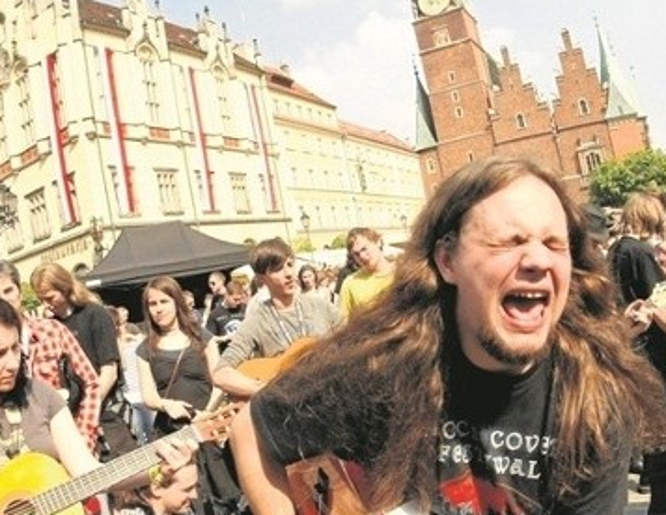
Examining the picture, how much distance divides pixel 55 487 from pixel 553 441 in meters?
2.69

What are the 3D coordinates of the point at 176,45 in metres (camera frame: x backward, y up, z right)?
(-51.60, 12.46, -9.44)

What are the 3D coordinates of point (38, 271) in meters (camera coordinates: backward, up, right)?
(-6.75, -0.13, -2.40)

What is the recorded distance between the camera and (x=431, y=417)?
216 centimetres

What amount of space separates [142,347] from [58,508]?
2796 mm

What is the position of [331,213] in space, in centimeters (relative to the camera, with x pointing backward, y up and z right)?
(-6734, 328, -17)

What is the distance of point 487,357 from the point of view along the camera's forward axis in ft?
7.21

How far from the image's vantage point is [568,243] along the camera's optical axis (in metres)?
2.24

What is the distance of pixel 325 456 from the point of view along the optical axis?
7.18 ft

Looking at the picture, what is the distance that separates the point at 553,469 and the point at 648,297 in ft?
13.7

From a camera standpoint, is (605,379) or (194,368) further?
(194,368)

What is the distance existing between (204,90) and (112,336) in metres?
48.0

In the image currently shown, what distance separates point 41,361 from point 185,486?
187cm

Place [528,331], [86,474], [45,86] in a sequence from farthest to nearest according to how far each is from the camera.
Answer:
1. [45,86]
2. [86,474]
3. [528,331]

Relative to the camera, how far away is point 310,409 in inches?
87.0

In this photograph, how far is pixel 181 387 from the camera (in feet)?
20.8

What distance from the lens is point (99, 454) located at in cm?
621

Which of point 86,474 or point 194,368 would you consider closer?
point 86,474

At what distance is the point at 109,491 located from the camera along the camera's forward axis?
170 inches

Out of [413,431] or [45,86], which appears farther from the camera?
[45,86]

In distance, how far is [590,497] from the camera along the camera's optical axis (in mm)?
2134

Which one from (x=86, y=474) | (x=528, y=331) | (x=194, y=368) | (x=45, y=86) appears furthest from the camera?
(x=45, y=86)

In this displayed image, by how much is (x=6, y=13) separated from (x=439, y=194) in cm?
5192
